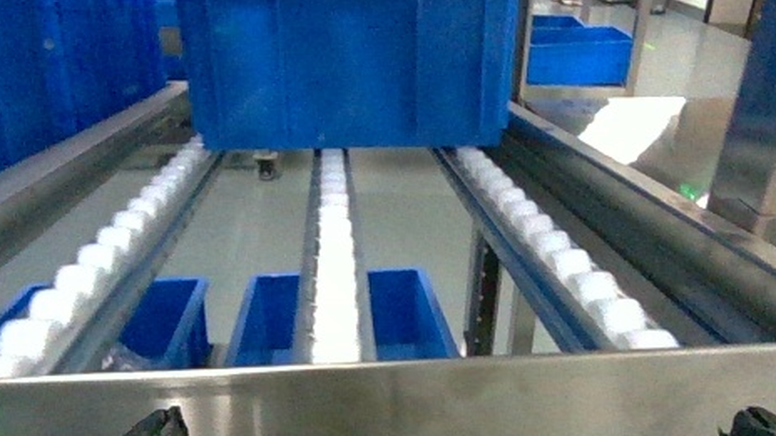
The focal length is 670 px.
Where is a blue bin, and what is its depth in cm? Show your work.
Location: (320, 60)
Edges: (186, 62), (511, 59)
Apparent size = √((511 − 186)² + (62 − 59)²) = 325 px
Physical size ≈ 31.8 cm
Depth = focal length × physical size ÷ apparent size = 670 × 31.8 ÷ 325 = 65.6 cm
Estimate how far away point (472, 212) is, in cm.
57.3
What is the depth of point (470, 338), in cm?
114.0
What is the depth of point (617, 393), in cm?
25.6
